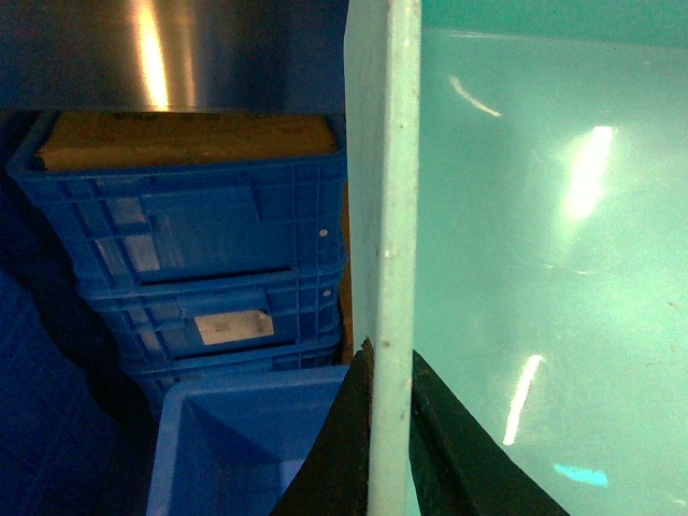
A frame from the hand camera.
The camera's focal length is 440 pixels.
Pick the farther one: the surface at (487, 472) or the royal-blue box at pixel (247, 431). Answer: royal-blue box at pixel (247, 431)
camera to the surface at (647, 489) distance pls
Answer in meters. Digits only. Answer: 0.170
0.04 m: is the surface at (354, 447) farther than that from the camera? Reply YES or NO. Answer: YES
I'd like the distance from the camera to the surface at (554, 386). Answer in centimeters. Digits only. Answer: 17.0
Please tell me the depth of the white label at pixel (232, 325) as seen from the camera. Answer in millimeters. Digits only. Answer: 562
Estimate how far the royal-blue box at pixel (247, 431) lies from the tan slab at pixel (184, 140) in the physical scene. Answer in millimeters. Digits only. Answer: 307
